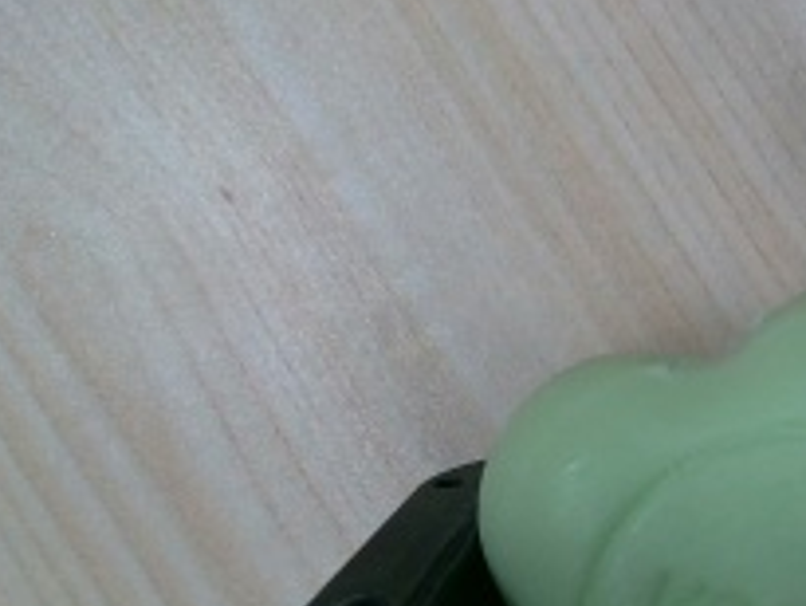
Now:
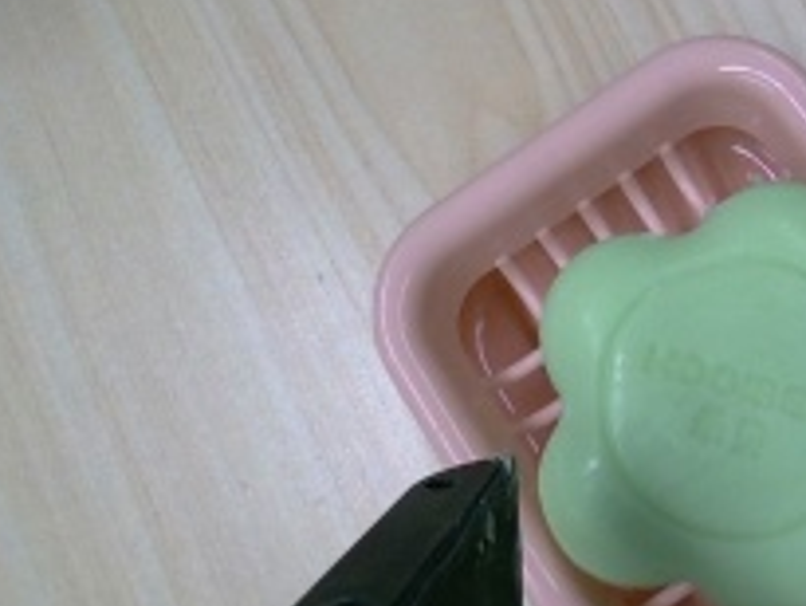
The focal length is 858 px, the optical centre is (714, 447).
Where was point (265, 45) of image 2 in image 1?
out of view
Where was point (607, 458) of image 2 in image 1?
moved
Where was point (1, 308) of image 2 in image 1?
out of view
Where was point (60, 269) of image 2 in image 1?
out of view
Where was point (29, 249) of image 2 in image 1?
out of view
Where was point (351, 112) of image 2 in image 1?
out of view
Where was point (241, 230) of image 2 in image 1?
out of view
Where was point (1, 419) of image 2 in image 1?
out of view
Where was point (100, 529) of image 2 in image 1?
out of view
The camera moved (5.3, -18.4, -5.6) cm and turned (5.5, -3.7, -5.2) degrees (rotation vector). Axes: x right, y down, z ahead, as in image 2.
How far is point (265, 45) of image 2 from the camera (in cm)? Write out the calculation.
In image 1: out of view, so can't triangulate
Estimated depth ≈ 18.1 cm
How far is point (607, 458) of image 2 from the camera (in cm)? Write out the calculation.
In image 1: it moved, so can't triangulate
Estimated depth ≈ 11.7 cm
